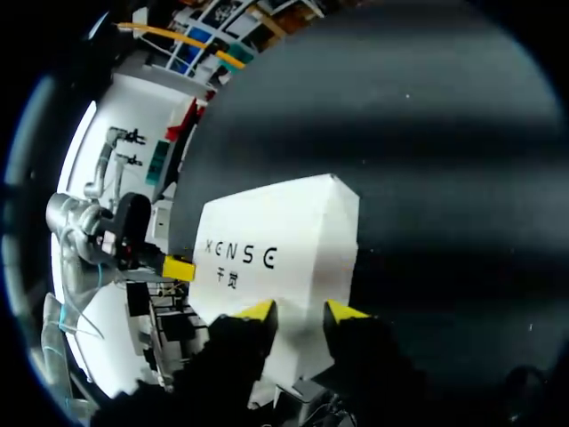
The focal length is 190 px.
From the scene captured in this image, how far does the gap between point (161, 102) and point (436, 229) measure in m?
3.793

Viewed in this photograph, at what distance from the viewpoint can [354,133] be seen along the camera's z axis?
0.493 ft

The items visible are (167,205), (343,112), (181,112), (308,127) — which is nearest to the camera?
(343,112)

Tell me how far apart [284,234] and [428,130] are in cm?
13.9

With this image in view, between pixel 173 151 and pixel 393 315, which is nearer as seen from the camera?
pixel 393 315

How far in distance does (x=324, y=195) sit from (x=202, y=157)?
45.9 centimetres

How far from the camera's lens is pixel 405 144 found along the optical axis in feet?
0.387

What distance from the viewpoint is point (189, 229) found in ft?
1.297

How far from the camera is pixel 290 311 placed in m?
0.108

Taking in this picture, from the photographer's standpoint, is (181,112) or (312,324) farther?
(181,112)

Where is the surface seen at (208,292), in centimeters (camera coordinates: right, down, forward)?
(-9.6, 6.8, 17.6)

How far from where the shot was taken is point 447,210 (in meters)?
0.095

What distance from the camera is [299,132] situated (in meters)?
0.197

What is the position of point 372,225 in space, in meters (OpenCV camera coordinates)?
(0.056, -0.002, 0.131)

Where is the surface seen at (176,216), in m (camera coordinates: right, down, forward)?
(-0.404, -0.040, 0.528)

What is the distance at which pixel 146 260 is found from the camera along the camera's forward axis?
0.594 feet

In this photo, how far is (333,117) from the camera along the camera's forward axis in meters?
0.168

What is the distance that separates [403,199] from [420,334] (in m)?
0.098

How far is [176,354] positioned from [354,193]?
4.198 m

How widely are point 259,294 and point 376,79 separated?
232mm

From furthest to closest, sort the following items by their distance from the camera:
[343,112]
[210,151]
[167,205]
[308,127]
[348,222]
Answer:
[167,205] > [210,151] > [308,127] > [343,112] > [348,222]

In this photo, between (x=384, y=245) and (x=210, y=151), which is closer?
(x=384, y=245)

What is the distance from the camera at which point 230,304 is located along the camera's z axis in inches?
5.78
